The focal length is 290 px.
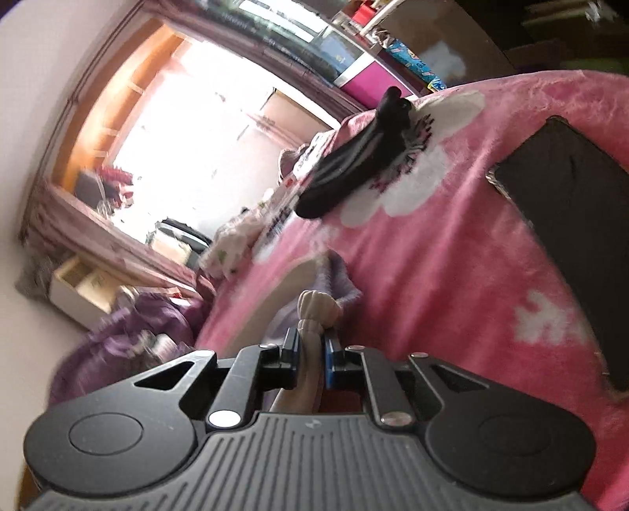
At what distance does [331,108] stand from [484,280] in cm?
213.8

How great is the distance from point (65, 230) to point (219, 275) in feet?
6.890

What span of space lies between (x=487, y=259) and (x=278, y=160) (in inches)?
135.24

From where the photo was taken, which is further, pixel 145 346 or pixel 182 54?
pixel 182 54

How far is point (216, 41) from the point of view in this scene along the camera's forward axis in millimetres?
1612

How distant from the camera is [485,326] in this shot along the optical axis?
0.132 meters

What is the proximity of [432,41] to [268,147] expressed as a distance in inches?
111.43

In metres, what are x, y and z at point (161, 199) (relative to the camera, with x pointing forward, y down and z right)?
(3.138, -0.802, -1.809)

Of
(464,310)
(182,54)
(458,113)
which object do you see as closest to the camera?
(464,310)

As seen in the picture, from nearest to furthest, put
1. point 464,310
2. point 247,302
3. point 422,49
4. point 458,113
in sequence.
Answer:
point 464,310 < point 458,113 < point 247,302 < point 422,49

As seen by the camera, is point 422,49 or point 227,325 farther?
point 422,49

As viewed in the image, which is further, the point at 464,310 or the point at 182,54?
the point at 182,54

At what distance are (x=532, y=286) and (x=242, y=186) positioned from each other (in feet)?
11.388

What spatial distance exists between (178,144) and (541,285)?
12.045 feet

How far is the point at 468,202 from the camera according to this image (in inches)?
7.08

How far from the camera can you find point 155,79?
8.636ft

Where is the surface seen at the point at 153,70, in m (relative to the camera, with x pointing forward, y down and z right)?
(2.514, -2.321, -1.875)

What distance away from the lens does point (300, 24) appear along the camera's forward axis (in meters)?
1.401

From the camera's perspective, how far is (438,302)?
0.549ft

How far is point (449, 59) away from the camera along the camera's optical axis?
68.5 cm

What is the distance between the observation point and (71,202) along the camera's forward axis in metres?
1.822

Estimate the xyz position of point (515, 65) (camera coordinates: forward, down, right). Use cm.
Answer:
(49.0, -53.1, 54.2)

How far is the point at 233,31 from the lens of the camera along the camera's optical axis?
1573mm
